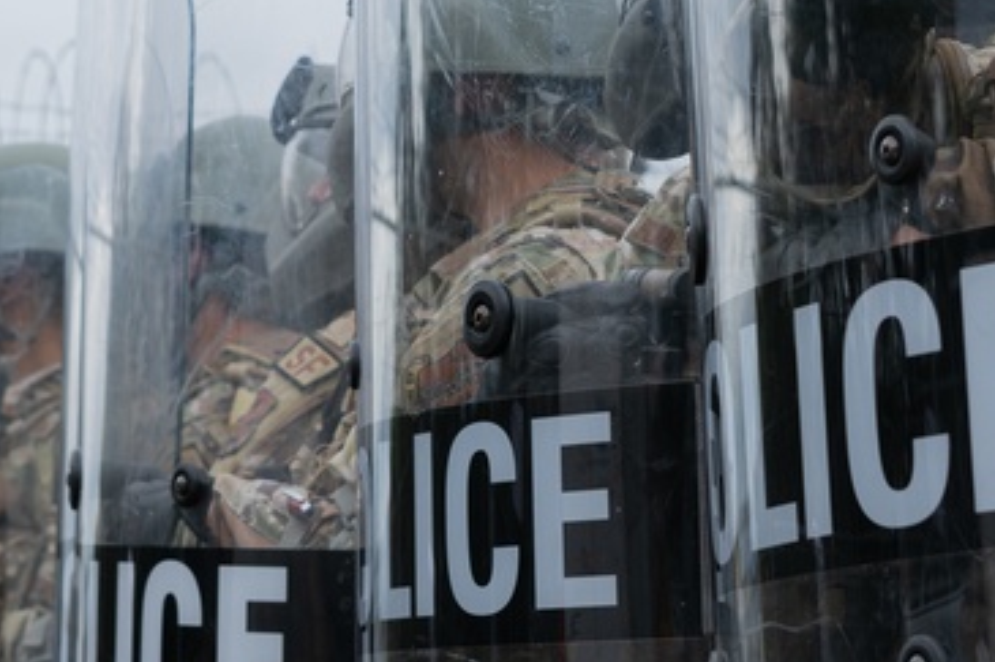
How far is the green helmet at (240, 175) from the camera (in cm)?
327.0
